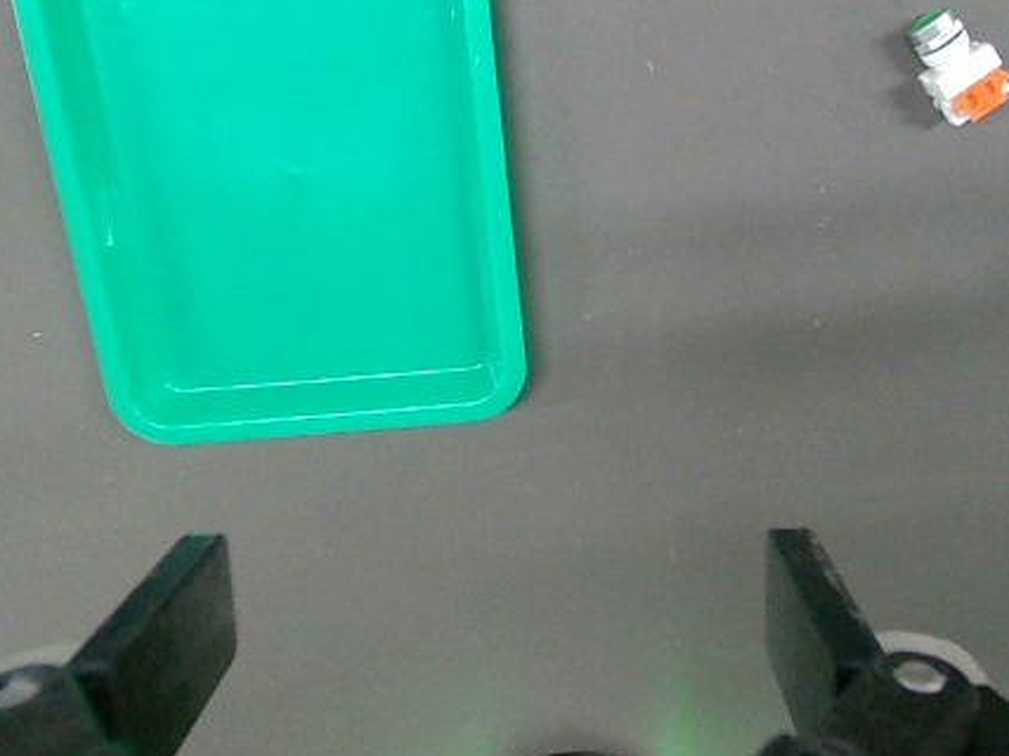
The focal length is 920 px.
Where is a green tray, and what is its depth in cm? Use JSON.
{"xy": [261, 48], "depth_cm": 54.3}
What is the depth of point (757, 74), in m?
0.55
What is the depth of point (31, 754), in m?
0.09
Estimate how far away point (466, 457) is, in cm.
61.7
